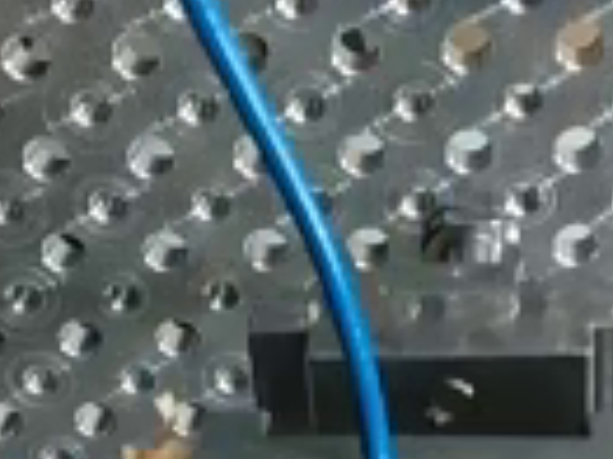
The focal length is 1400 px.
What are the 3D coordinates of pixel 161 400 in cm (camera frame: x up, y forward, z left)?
(-3.6, 29.5, 3.0)

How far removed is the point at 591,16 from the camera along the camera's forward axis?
0.810ft

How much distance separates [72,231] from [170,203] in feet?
0.069

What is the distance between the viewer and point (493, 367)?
132 millimetres

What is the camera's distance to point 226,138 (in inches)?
10.43

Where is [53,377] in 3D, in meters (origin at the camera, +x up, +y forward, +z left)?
(-0.031, 0.296, 0.052)

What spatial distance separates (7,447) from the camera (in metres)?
0.304

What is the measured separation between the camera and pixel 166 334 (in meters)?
0.289

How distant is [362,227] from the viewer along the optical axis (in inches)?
10.66

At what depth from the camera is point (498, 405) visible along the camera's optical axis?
0.436 ft

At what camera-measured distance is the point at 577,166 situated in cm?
26.0

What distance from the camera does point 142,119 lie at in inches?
10.46

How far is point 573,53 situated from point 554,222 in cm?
3.4

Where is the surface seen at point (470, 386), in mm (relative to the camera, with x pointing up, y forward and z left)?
(-15, 133, -16)
